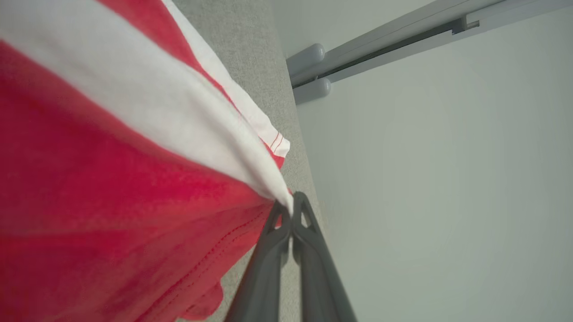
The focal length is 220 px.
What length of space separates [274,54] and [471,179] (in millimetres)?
383

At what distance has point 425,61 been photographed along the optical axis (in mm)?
366

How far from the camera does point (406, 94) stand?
0.399 meters

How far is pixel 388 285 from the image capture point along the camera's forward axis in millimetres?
548

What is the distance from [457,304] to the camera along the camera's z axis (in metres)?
0.448

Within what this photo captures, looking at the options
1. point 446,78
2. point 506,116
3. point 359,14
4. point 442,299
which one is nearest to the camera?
point 506,116

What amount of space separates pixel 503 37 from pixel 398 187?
0.284 metres

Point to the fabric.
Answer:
(112, 201)

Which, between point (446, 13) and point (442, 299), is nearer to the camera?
point (446, 13)

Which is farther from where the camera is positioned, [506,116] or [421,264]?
[421,264]

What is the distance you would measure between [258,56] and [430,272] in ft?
1.737

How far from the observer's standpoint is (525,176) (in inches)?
12.73

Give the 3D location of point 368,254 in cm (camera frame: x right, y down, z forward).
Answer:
(20.8, 19.3, 56.1)

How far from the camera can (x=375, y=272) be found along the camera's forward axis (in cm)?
56.3

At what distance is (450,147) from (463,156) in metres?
0.025

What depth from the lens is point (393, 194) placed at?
1.547 ft

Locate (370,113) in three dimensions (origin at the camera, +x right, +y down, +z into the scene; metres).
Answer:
(0.172, -0.135, 0.453)

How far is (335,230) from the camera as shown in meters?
0.610
